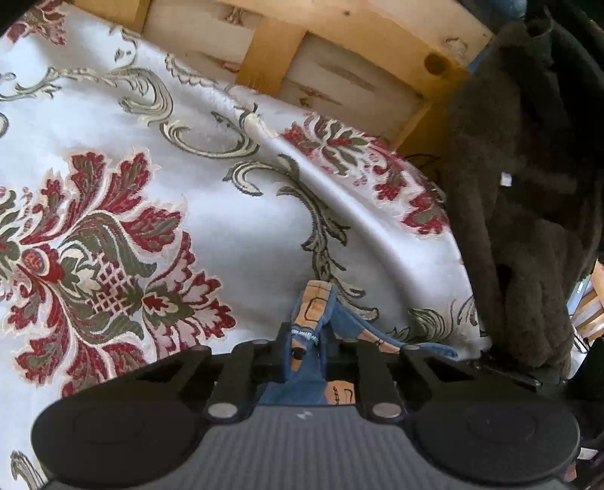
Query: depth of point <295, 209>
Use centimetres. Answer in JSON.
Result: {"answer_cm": 15.3}
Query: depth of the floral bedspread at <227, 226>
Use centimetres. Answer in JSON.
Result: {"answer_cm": 14.1}
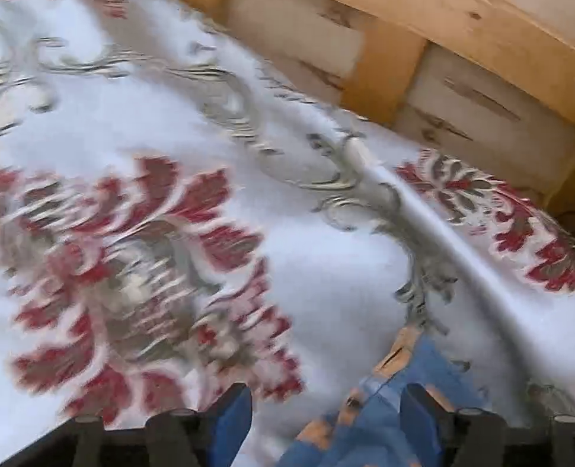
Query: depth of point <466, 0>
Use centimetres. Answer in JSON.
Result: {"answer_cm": 27.3}
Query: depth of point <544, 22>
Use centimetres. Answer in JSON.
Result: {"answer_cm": 26.1}
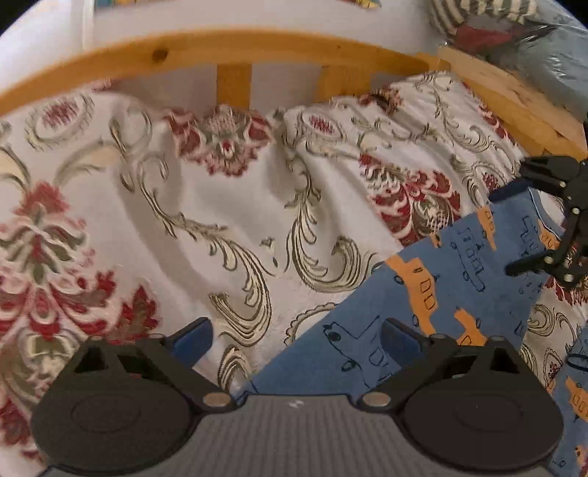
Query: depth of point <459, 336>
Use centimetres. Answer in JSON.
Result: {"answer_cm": 22.2}
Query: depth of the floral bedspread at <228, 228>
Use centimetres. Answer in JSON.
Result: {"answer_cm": 22.9}
